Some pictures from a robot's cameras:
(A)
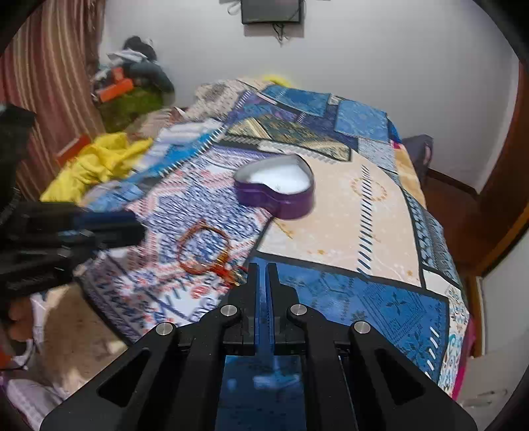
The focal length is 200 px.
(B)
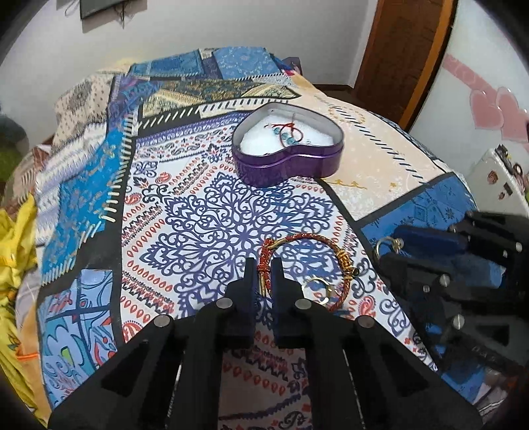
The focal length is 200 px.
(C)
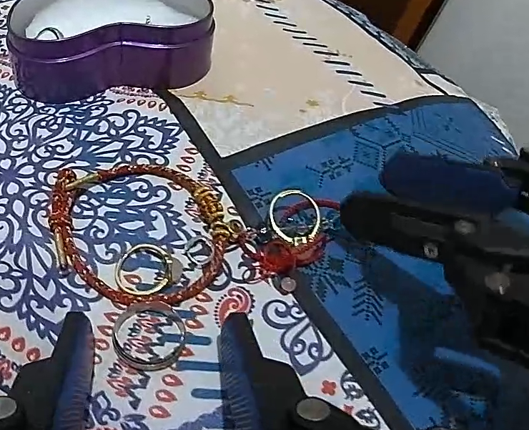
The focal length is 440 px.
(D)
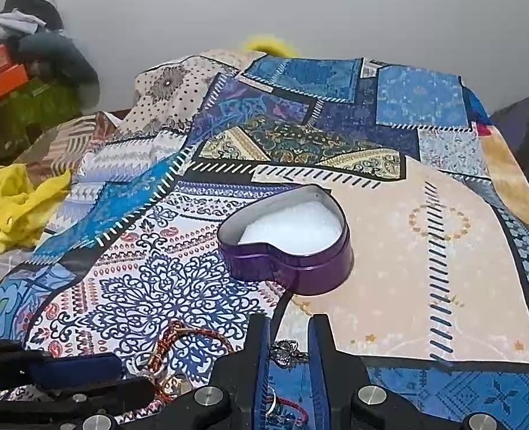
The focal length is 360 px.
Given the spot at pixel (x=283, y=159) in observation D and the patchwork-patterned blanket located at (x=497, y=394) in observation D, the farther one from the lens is the spot at pixel (x=283, y=159) in observation D.
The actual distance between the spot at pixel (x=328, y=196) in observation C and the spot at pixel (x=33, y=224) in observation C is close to 11.3cm.
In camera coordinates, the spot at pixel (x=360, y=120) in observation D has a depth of 67.6cm.
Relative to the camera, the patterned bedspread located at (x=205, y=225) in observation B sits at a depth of 14.7cm.
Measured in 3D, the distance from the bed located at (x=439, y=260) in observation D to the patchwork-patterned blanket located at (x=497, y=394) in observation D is 11.7cm.
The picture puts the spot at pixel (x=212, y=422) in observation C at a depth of 11.2cm.
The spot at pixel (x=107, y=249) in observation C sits 14.0cm from the camera.
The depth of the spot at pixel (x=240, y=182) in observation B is 17.8cm.
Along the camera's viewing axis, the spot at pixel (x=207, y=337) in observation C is 13.0cm out.
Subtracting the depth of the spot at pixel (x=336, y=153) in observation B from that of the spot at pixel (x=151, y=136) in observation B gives 4.3cm.
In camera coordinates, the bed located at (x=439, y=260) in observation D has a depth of 23.9cm.
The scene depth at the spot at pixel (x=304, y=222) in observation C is 16.6cm.
